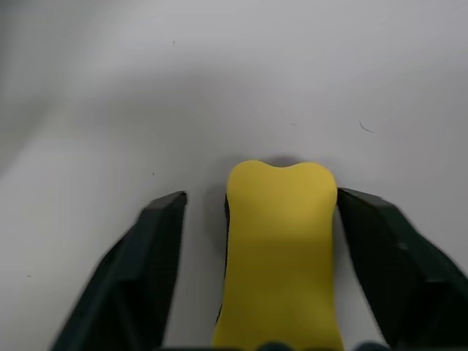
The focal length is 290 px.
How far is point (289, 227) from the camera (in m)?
0.089
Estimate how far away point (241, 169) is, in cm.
9.5
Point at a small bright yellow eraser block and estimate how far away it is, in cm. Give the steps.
Position in the image: (278, 281)
Opposite edges: (227, 255), (332, 255)
Size in the image = 332 - 227 = 105 px
Real size: about 3.2 cm
Depth = focal length * real size / size in the image = 290 * 3.2 / 105 = 8.8 cm
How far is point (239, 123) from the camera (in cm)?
11.6
